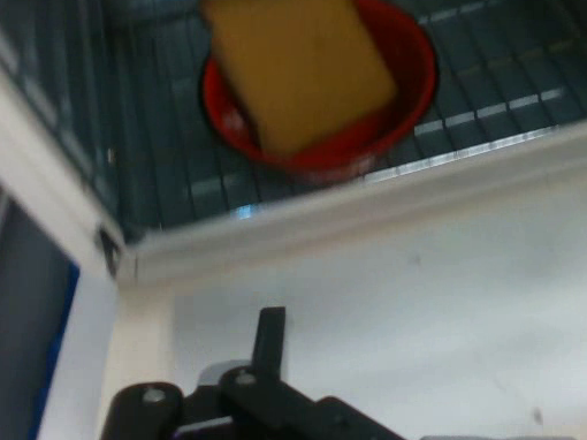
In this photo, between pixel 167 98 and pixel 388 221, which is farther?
pixel 167 98

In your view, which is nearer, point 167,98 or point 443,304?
point 443,304

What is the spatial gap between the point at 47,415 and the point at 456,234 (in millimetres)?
305

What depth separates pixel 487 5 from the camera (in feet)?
1.983

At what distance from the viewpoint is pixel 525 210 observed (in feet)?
1.644

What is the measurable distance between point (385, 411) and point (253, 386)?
335 mm

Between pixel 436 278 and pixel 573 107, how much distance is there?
17.3cm

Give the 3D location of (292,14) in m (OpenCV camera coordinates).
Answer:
(0.000, -0.139, 0.469)

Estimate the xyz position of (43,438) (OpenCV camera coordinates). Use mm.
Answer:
(-163, 142, 469)

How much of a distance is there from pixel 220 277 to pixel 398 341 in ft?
0.415

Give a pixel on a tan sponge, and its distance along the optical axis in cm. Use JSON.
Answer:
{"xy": [297, 48], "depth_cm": 46.9}

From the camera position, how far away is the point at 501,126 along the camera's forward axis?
0.526 m

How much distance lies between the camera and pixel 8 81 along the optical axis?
1.166 feet

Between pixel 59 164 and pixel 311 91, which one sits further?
pixel 311 91

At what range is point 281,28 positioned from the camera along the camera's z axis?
46.7 centimetres

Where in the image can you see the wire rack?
[507,66]

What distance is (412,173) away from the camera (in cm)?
47.5

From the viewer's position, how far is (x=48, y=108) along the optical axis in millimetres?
399

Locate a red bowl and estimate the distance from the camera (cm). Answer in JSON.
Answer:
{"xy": [405, 57], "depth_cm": 47.4}

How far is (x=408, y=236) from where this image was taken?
0.505m
